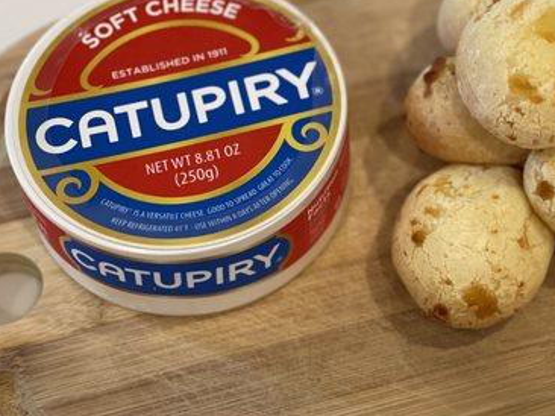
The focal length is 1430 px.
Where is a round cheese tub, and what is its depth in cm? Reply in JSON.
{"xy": [181, 144], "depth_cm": 49.1}
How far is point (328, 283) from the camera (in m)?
0.506
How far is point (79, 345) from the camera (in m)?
0.494
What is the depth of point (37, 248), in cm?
51.2
